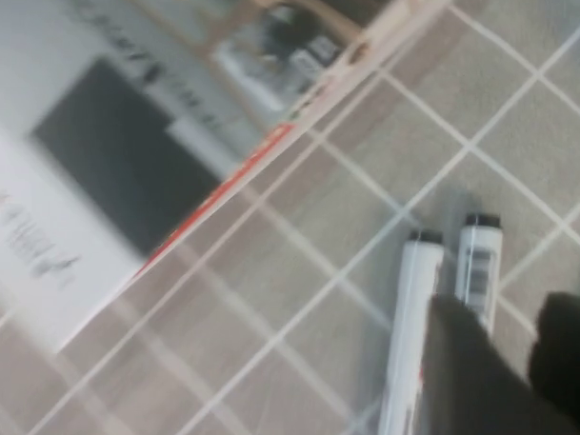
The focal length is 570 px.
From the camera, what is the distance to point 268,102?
236 millimetres

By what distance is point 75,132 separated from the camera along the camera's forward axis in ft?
0.810

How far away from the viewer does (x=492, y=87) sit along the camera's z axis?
24.4cm

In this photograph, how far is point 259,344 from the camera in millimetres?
250

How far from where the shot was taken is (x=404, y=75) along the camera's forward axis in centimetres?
25.0

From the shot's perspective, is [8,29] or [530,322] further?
[8,29]

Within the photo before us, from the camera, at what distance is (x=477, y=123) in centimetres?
24.4

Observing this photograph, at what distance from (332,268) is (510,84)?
0.107 m

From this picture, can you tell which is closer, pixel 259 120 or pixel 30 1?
pixel 259 120

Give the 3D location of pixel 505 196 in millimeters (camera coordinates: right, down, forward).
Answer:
(89, -9, 240)

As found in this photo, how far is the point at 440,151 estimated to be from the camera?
245mm

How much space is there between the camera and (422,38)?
250 millimetres

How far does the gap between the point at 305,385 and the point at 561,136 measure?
14.8 centimetres

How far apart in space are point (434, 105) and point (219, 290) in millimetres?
123

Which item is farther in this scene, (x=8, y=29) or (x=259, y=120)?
(x=8, y=29)

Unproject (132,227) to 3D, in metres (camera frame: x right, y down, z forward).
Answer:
(-0.066, 0.004, 0.240)

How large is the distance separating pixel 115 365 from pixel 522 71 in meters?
0.216

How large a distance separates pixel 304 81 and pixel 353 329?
0.347 ft

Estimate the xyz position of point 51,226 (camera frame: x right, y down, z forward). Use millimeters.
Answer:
(-101, 4, 245)

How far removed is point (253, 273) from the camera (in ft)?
0.828

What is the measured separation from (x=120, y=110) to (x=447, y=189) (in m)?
0.142
